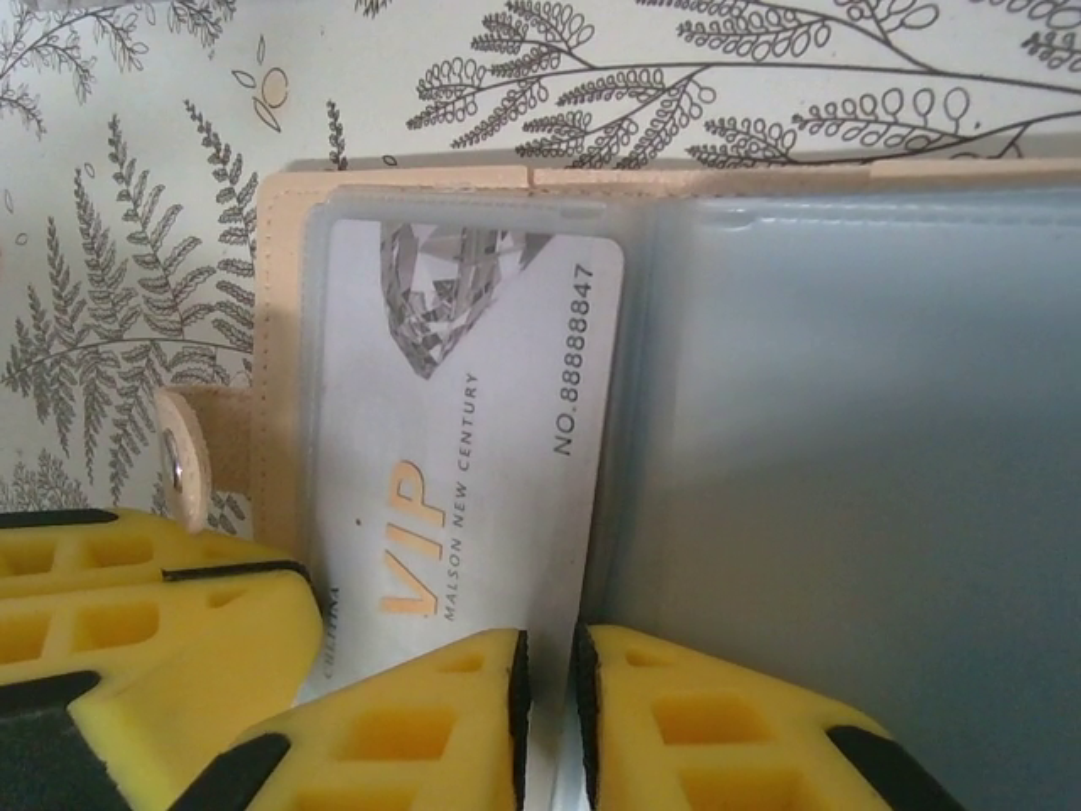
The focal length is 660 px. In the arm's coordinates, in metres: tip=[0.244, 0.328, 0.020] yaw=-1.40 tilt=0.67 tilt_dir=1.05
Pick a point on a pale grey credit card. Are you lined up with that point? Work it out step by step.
Pale grey credit card: pixel (467, 338)
Spot straight below the gripper: (553, 656)
Offset right in the image ≈ -0.011 m
Offset up in the image ≈ 0.046 m
Image right, in the arm's axes = (cos(yaw), sin(yaw)) = (cos(-1.40), sin(-1.40)) = (0.170, -0.985)
Image up, in the arm's axes = (-sin(yaw), cos(yaw)) = (0.985, 0.170)
Move = offset right * image right + offset up * image up = -0.011 * (0.170, -0.985) + 0.046 * (0.985, 0.170) = (0.043, 0.019) m
Target = tip + move = (0.244, 0.328) + (0.043, 0.019) = (0.287, 0.347) m
Distance to move = sqrt(0.043^2 + 0.019^2) = 0.047 m
Lined up (within 0.02 m)? 0.047 >= 0.02, so no
